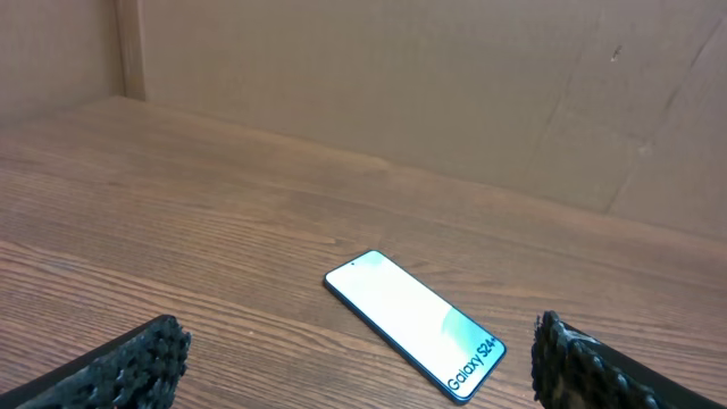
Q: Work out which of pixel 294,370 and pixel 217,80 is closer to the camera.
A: Pixel 294,370.
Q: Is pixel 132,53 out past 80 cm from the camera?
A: No.
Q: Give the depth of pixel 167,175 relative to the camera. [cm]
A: About 46.0 cm.
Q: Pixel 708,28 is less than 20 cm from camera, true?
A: No.
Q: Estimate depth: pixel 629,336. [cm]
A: About 35.9 cm.
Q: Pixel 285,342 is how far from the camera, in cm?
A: About 28.5 cm.
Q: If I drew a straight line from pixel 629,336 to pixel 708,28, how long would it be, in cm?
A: About 41.4 cm.
